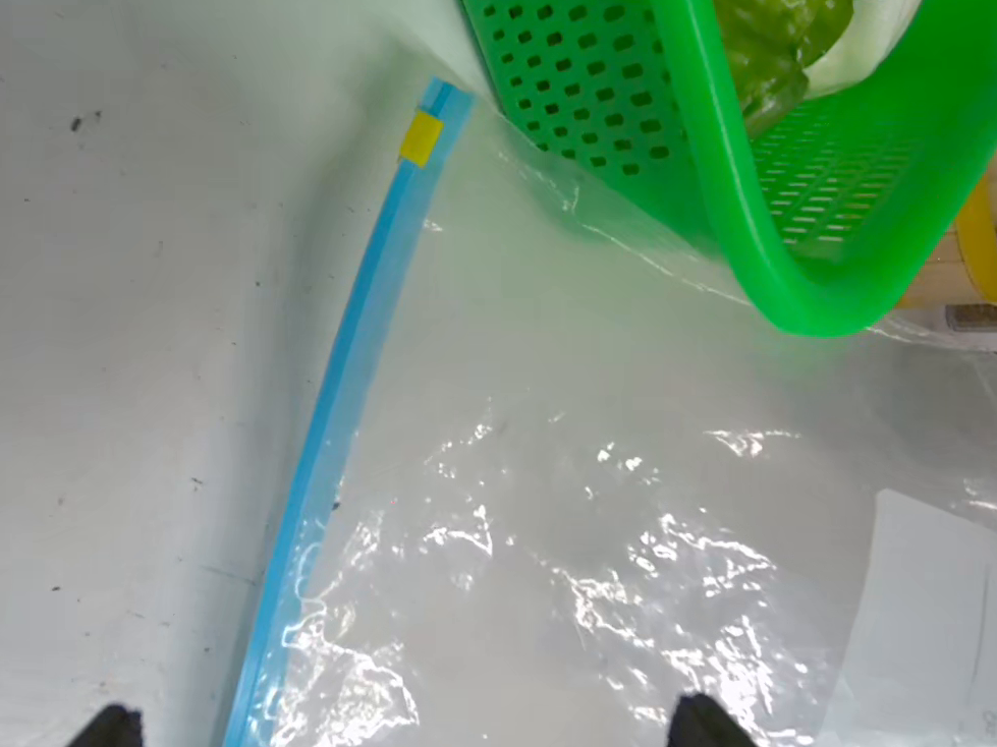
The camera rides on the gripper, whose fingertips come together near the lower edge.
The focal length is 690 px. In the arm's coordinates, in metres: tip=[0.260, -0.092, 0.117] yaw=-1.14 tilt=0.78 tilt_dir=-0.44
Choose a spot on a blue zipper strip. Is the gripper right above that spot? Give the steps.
Blue zipper strip: at (324, 423)
Going straight down, the gripper lands at: (159, 549)
Gap right in the picture ≈ 0.045 m
Gap up in the picture ≈ 0.028 m
Picture right, in the arm's axes = (cos(yaw), sin(yaw)) = (cos(-1.14), sin(-1.14)) = (0.418, -0.909)
Picture up, in the arm's axes = (-sin(yaw), cos(yaw)) = (0.909, 0.418)
Move = gap right × picture right + gap up × picture up = 0.045 × (0.418, -0.909) + 0.028 × (0.909, 0.418) = (0.044, -0.029) m
Target = tip + move = (0.260, -0.092) + (0.044, -0.029) = (0.304, -0.121) m
Length of the move = √(0.044² + (-0.029)²) = 0.053 m
Lined up (within 0.02 m)? 0.053 ≥ 0.02, so no
